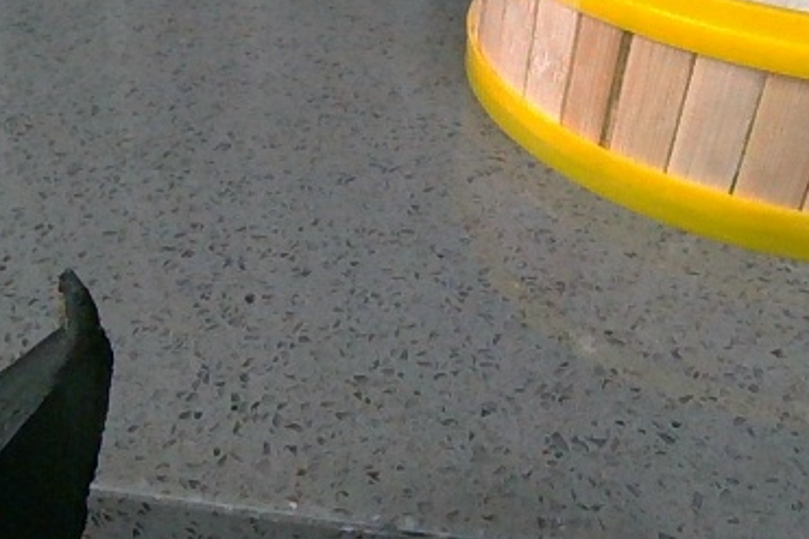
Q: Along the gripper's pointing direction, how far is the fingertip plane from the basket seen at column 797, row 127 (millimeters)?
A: 113
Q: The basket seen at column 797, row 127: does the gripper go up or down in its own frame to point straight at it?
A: down
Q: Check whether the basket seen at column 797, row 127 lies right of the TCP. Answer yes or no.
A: yes
